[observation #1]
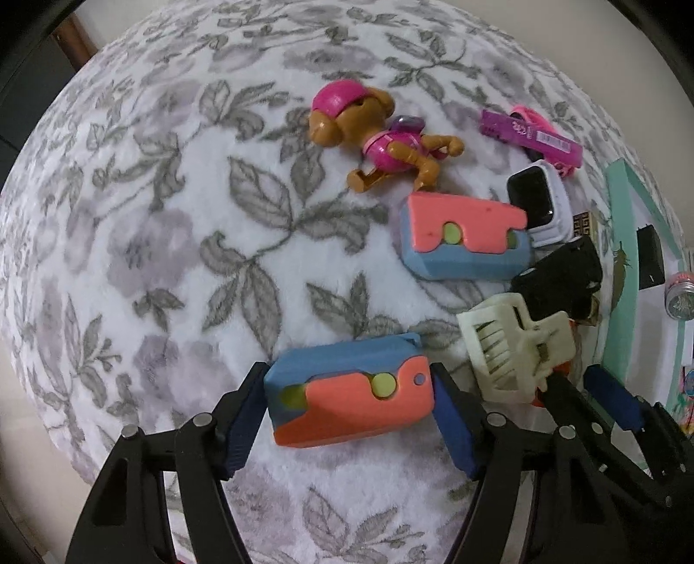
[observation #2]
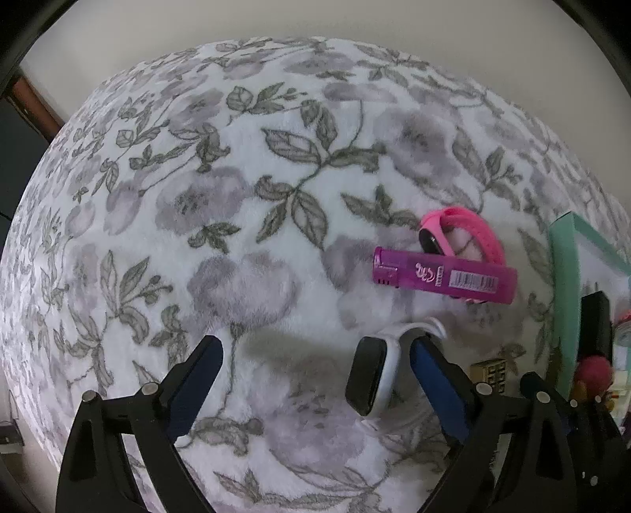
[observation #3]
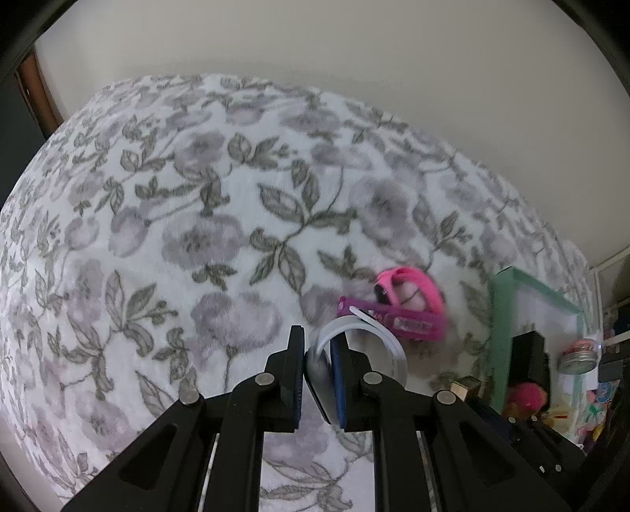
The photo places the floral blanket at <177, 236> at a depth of eighteen centimetres.
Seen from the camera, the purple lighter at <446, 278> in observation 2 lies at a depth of eleven centimetres.
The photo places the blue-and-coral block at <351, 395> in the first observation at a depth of ten centimetres.
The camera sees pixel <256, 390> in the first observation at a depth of ten centimetres.
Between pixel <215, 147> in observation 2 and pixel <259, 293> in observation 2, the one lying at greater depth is pixel <215, 147> in observation 2.
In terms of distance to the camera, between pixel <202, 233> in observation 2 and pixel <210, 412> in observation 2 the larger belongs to pixel <202, 233> in observation 2.
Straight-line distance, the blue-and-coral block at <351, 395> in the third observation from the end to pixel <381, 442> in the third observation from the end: four centimetres.
